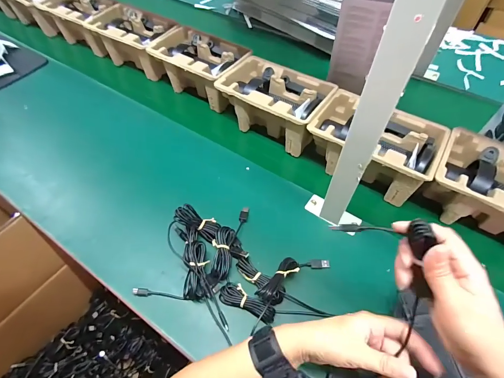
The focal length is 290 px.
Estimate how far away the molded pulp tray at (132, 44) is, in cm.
82.5
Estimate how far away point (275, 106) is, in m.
0.61
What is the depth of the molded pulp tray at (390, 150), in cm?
58.1
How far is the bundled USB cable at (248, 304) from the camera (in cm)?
44.9
